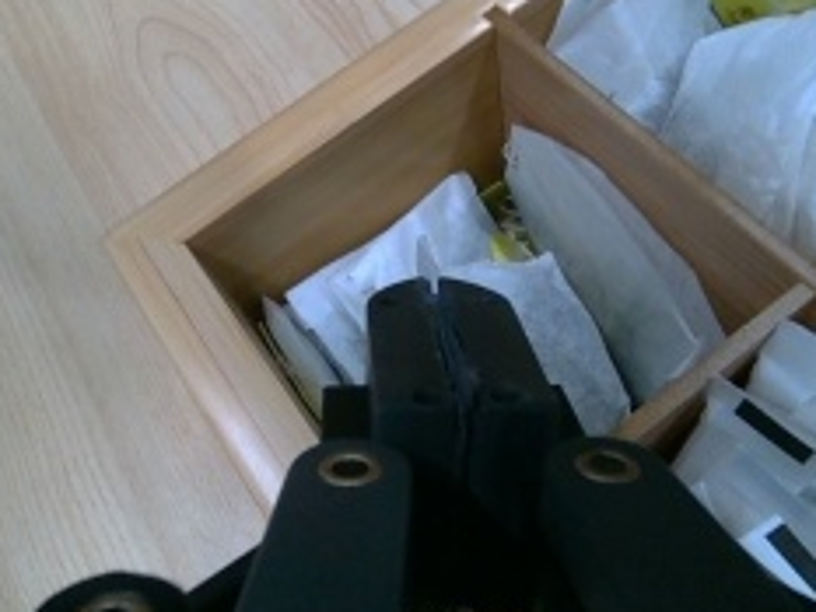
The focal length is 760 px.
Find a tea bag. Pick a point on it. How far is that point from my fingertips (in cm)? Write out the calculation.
Where the fingertips would meet: pixel (429, 345), depth ~ 11.2 cm
Tea bag: pixel (635, 285), depth ~ 12.8 cm
Forward = object depth - fingertip depth = 12.8 - 11.2 = 1.6 cm
Right of the fingertips ~ 3.6 cm
Down from the fingertips ~ -0.9 cm
Distance = sqrt(forward**2 + right**2 + down**2) = sqrt(1.6**2 + 3.6**2 + (-0.9)**2) = 4.0 cm
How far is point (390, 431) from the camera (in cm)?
7.7
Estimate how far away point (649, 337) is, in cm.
12.6
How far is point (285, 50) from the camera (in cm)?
24.4
